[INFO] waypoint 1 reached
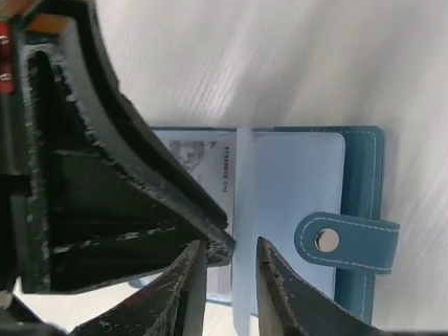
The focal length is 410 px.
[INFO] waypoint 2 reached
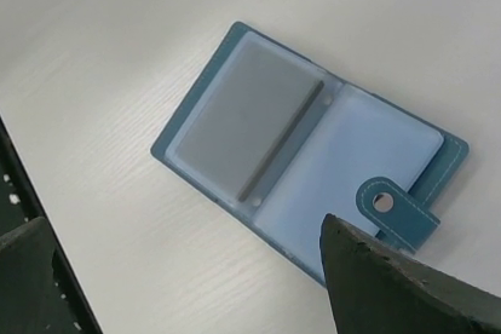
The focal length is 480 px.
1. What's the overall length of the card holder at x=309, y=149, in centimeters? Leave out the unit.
16.5
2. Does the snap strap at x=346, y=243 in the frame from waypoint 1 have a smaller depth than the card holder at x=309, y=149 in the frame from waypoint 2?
Yes
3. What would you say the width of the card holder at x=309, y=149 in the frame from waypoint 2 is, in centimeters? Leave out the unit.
10.1
